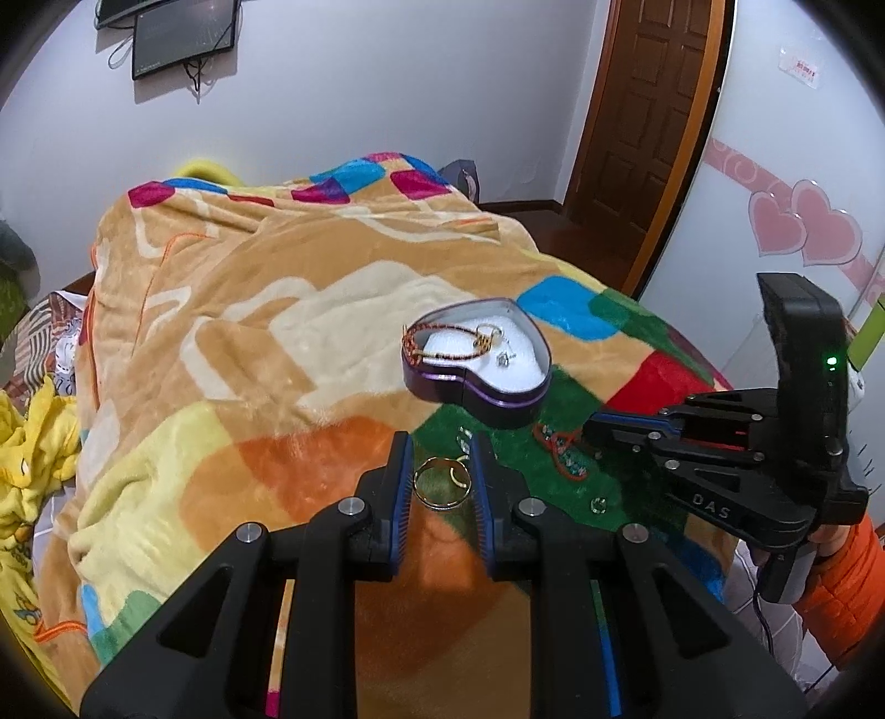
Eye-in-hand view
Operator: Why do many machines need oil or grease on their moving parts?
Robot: It reduces friction, so the parts move smoothly and wear out more slowly.
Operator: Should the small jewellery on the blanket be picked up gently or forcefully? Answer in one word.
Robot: Gently
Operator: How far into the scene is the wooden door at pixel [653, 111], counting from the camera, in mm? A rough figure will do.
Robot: 1183 mm
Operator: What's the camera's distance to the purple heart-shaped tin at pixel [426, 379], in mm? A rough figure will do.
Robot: 217 mm
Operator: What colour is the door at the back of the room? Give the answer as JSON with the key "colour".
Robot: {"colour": "brown"}
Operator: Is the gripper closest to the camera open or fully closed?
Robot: It is partly open, with a gap between its two jaws.
